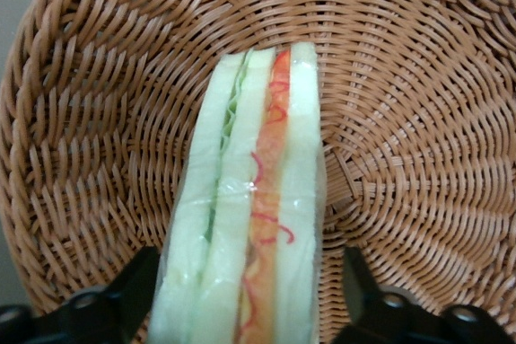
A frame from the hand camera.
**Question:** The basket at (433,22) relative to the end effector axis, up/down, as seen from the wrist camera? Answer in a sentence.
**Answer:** For the arm to point straight at the basket, its up/down shift in the gripper's own frame is 11.0 centimeters up.

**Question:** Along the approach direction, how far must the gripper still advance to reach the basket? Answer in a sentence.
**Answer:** Along the gripper's pointing direction, the basket lies ahead of the fingertips by 2.7 centimeters.

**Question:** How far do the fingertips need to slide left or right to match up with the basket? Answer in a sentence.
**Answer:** With respect to the gripper tips, the lateral displacement of the basket is 8.9 centimeters right.

